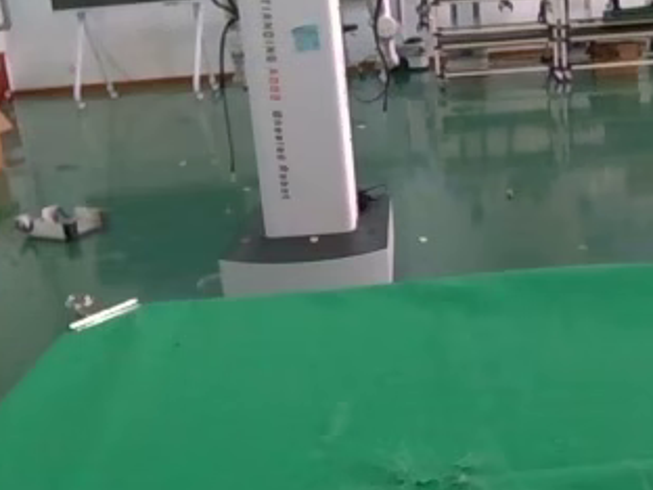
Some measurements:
Does point (x=74, y=130) appear deeper in the image than point (x=178, y=164)? (Y/N) Y
Need depth of point (x=589, y=68) from the camera. I'd estimate 580cm.
Point (x=3, y=91) — depth? I'd estimate 695cm.
is point (x=446, y=59) more distant from the lens than point (x=559, y=243)
(Y/N) Y
What is the direct line distance between point (x=446, y=59) and point (x=172, y=444)? Straight line: 570cm.
Need depth of point (x=172, y=444) from the camera. The camera is 68cm from point (x=172, y=444).
Could you work out the distance between point (x=589, y=68) and point (x=3, y=91)? About 472cm apart.
